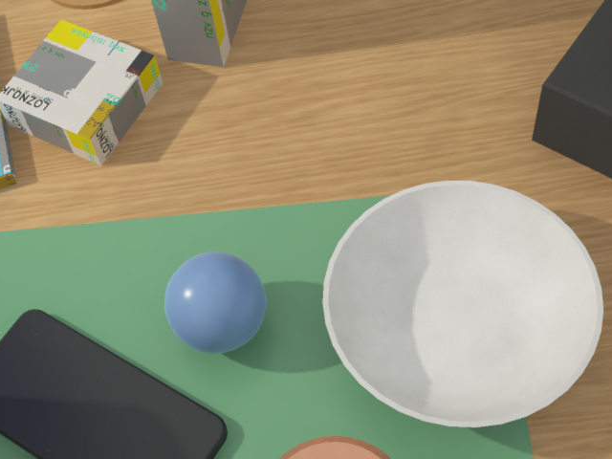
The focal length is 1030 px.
sensor-to-bowl located at (463, 303) distance = 58.8 cm
the phone located at (83, 400) distance to camera = 57.0 cm
the box located at (80, 91) depth = 65.7 cm
direct distance the bowl located at (463, 303)–the ball located at (215, 302) = 14.4 cm
camera-to-point (214, 452) distance = 55.1 cm
nearer item, the ball located at (215, 302) vs point (124, 102) = the ball located at (215, 302)
point (572, 29) vs point (468, 182) farther = point (572, 29)
